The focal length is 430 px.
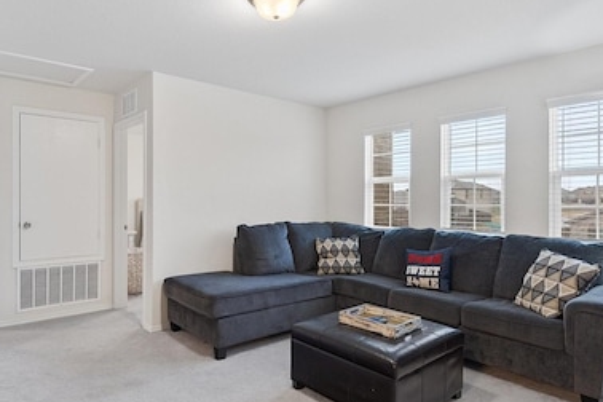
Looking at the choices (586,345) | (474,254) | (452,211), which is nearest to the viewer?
(586,345)

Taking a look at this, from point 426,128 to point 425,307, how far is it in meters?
2.09

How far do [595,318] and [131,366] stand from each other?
3.13 m

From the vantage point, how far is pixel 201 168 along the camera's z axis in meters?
4.42

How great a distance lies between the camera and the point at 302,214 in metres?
5.59

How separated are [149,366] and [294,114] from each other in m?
3.49

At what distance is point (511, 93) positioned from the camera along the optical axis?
419 cm

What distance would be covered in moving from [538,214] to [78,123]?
4.68 metres

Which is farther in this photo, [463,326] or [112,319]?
[112,319]

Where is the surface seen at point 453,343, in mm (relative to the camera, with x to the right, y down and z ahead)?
(931, 895, 2796)

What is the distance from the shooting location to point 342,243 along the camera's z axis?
4.72 meters

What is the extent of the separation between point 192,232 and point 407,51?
103 inches

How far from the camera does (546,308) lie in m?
3.12

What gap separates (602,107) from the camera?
3740 millimetres

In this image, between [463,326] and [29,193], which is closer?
[463,326]

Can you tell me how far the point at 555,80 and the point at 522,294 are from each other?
188 centimetres

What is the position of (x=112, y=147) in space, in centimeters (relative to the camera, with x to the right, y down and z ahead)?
(-224, -63, 482)

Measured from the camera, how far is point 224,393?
2.80 meters

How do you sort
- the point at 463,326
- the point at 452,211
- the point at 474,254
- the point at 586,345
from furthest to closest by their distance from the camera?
the point at 452,211 > the point at 474,254 > the point at 463,326 > the point at 586,345

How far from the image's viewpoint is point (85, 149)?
4.58 meters

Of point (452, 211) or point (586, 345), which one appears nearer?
point (586, 345)

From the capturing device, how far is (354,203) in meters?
5.59

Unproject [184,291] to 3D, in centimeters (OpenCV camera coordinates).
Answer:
(-106, 81, 372)
